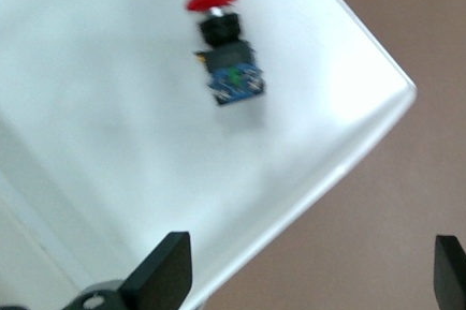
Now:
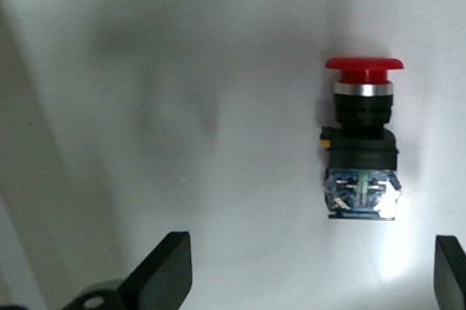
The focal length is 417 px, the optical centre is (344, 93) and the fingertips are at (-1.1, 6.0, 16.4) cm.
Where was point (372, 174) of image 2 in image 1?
[237, 67]
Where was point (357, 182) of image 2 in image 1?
[230, 77]
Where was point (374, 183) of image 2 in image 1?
[241, 73]
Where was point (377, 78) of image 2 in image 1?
[221, 4]
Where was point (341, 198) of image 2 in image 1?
[224, 92]
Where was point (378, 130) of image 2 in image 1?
[234, 38]
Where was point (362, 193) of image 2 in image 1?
[236, 83]
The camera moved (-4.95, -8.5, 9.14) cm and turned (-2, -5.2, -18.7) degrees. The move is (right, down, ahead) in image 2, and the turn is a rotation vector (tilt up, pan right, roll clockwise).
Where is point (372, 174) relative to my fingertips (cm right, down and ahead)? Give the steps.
Match in image 1: (237, 67)
Lens distortion: small
Corrected for the turn = (237, 67) rotated by (2, 5.2, 18.7) degrees = (292, 27)
Shift in y = 27 − 174 = -147 px
Pixels from centre = 27 − 93 = -66 px
Depth = (focal length × move down − pixels from centre × move ahead) ÷ shift = (417 × (-8.5) − (-66) × 9.14) ÷ (-147) = (-3544.5 − (-603.24)) ÷ (-147) = -2941.26 ÷ (-147) = 20.0 cm
Right of the camera = (x − centre x) × depth ÷ focal length = (372 − 344) × 20.0 ÷ 417 = 1.3 cm
Down from the camera = (y − centre y) × depth ÷ focal length = (174 − 93) × 20.0 ÷ 417 = 3.9 cm
From the fingertips = (right, down, depth) − fingertips = (1.3, 3.9, 20.0) − (-1.1, 6.0, 16.4) = (2.4, -2.1, 3.6) cm
Would the fingertips close on that exact spot? no
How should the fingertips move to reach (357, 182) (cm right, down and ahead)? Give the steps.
Match in image 1: (230, 77)
Lens distortion: small
Corrected for the turn = (230, 77) rotated by (2, 5.2, 18.7) degrees = (282, 34)
Shift in y = 34 − 182 = -148 px
Pixels from centre = 34 − 93 = -59 px
Depth = (focal length × move down − pixels from centre × move ahead) ÷ shift = (417 × (-8.5) − (-59) × 9.14) ÷ (-148) = (-3544.5 − (-539.26)) ÷ (-148) = -3005.24 ÷ (-148) = 20.3 cm
Right of the camera = (x − centre x) × depth ÷ focal length = (357 − 344) × 20.3 ÷ 417 = 0.6 cm
Down from the camera = (y − centre y) × depth ÷ focal length = (182 − 93) × 20.3 ÷ 417 = 4.3 cm
From the fingertips = (right, down, depth) − fingertips = (0.6, 4.3, 20.3) − (-1.1, 6.0, 16.4) = (1.7, -1.7, 3.9) cm
Would the fingertips close on that exact spot? no
